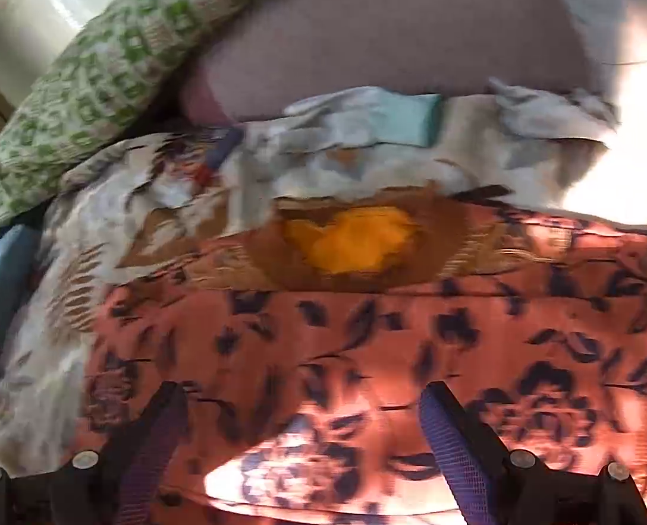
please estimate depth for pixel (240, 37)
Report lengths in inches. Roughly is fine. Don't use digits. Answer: Fourteen inches
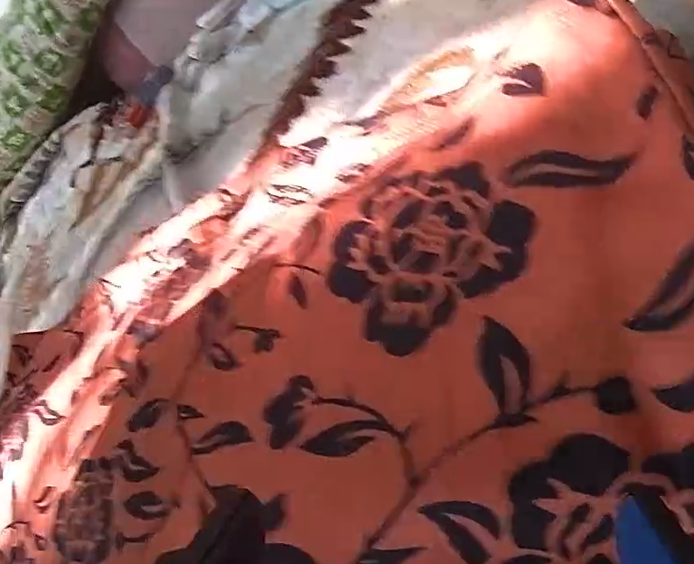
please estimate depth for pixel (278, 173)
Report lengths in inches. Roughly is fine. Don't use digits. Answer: Eleven inches
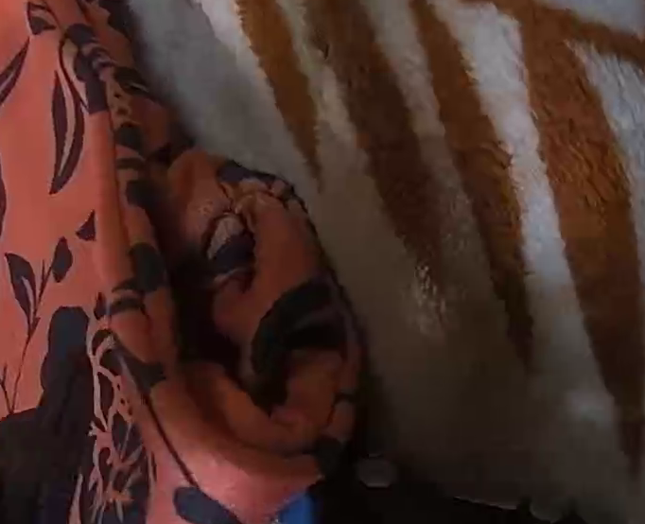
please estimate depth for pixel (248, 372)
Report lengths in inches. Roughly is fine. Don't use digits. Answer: Four inches
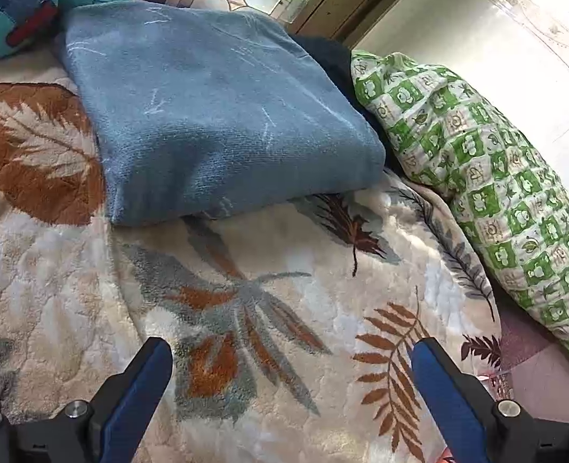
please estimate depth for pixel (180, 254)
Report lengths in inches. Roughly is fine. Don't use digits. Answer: Eight inches
